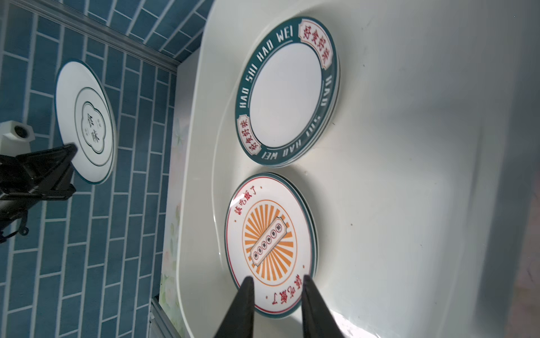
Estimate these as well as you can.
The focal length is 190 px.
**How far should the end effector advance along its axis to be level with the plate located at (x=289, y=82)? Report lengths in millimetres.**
approximately 221 mm

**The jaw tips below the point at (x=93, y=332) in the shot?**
no

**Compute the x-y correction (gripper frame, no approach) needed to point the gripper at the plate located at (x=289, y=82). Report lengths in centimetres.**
right: 2.4 cm, up: 7.8 cm

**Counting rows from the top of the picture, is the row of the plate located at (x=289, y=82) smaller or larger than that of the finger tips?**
smaller

